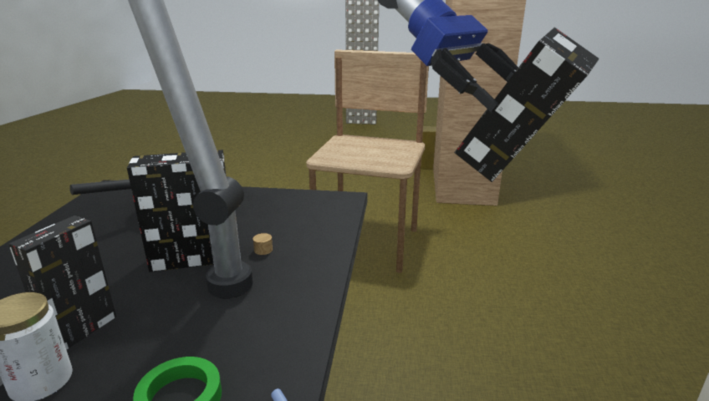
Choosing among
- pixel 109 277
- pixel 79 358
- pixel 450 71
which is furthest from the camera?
pixel 109 277

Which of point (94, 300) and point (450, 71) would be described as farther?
point (94, 300)

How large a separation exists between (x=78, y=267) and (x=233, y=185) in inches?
10.29

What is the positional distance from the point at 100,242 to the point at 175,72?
50.7 cm

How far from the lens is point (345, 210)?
1165mm

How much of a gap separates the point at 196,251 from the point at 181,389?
31.9 cm

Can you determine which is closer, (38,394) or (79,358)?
(38,394)

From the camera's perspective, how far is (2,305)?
617mm

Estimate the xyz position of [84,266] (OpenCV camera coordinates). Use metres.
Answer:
(-0.410, 0.101, 0.724)

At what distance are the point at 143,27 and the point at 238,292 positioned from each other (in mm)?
450

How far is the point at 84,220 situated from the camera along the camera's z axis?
72.0 centimetres

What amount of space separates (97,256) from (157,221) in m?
0.15

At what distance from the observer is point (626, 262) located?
2107 millimetres

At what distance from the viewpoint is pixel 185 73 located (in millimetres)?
712

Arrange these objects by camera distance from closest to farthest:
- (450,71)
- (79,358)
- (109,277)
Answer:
1. (450,71)
2. (79,358)
3. (109,277)

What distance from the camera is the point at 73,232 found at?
698 mm

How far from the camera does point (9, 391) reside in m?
0.62

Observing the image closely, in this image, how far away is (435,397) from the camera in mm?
1430

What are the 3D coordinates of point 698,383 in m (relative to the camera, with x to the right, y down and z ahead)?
(1.067, 0.567, 1.480)

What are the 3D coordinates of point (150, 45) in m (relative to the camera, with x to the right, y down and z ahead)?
(-0.294, -0.223, 0.686)

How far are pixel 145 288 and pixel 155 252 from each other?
0.07m

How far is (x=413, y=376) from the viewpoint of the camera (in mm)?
1505

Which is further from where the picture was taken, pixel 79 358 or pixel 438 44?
pixel 79 358
